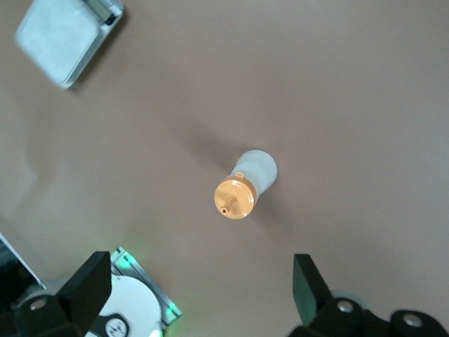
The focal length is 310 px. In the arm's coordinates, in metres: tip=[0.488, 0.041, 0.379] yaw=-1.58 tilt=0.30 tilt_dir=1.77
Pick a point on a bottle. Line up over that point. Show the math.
Bottle: at (244, 190)
Where the gripper would land: (282, 142)
Offset right in the picture ~ -0.031 m
Offset up in the picture ~ -0.038 m
Picture right, in the arm's axes = (cos(yaw), sin(yaw)) = (cos(-1.58), sin(-1.58)) = (-0.009, -1.000)
Picture up, in the arm's axes = (-sin(yaw), cos(yaw)) = (1.000, -0.009)
Move = offset right * picture right + offset up * picture up = -0.031 * (-0.009, -1.000) + (-0.038) * (1.000, -0.009) = (-0.038, 0.031) m
Target = tip + move = (0.488, 0.041) + (-0.038, 0.031) = (0.450, 0.072) m
Distance to move = sqrt((-0.038)**2 + 0.031**2) = 0.049 m
Lined up before the move (within 0.02 m)? 0.049 >= 0.02, so no
